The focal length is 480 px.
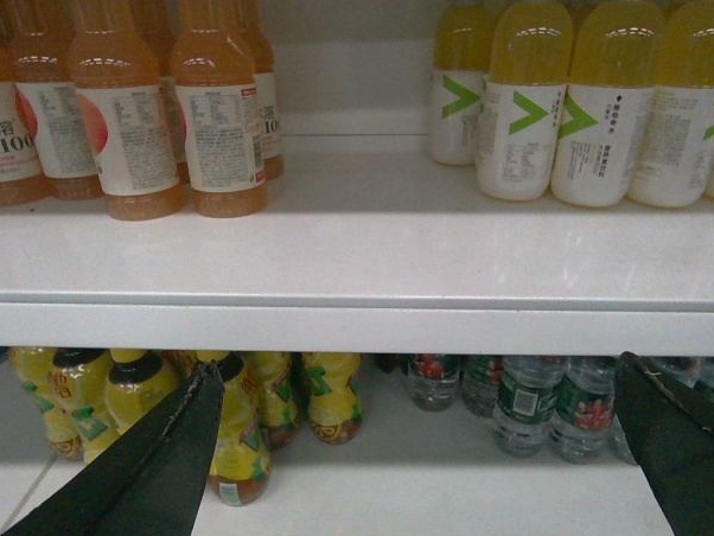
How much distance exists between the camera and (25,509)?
19.99 inches

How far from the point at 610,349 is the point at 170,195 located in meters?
0.36

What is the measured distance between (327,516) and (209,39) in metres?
0.46

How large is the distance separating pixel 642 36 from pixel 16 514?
28.77 inches

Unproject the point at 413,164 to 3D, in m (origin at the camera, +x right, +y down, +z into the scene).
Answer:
(0.065, -0.119, 0.550)

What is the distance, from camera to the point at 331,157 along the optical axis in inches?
22.92

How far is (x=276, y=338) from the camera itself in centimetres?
30.2

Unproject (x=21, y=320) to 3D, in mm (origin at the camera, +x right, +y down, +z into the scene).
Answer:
(-209, 33, 302)

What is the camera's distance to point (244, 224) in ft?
1.30

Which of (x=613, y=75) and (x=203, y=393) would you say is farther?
(x=613, y=75)

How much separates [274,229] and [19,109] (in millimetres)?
258

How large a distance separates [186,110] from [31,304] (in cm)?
17.5

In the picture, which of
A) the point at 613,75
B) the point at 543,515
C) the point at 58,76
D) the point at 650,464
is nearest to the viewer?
the point at 650,464

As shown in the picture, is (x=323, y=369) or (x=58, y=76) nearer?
(x=58, y=76)

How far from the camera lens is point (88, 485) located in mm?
67

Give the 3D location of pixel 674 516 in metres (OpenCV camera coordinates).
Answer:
(0.056, 0.044, 0.082)

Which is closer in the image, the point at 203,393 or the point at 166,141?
the point at 203,393

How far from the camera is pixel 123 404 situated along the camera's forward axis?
429mm

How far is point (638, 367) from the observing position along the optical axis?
9.1 centimetres

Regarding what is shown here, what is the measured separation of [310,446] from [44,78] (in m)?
0.46

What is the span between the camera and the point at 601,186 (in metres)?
0.40

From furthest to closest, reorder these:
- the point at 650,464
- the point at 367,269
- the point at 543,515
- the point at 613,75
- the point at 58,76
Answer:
the point at 543,515, the point at 58,76, the point at 613,75, the point at 367,269, the point at 650,464

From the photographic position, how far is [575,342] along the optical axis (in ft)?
0.95
